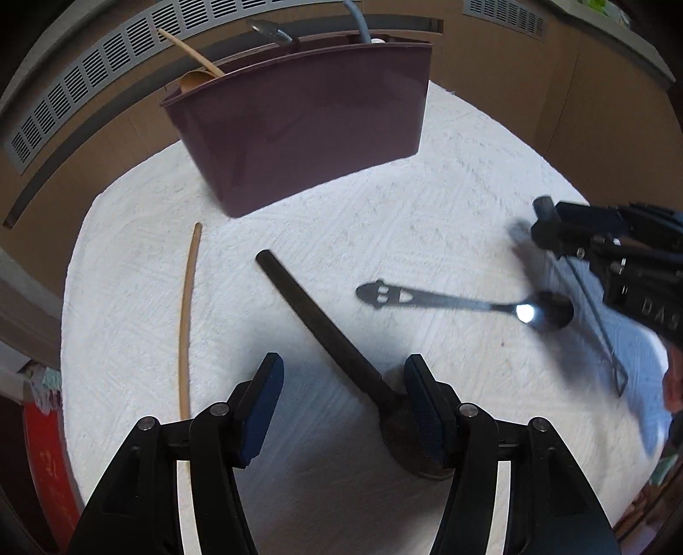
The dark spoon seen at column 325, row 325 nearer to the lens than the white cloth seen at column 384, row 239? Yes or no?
Yes.
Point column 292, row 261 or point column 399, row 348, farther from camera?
point column 292, row 261
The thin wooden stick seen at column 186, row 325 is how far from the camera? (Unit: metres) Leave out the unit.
0.144
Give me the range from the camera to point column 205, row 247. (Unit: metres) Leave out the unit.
0.173
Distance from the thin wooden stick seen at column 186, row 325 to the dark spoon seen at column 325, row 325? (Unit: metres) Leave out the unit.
0.090
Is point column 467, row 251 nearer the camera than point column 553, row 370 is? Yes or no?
No.
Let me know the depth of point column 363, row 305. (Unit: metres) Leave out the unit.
0.142
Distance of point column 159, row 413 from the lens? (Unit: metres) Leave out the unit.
0.117
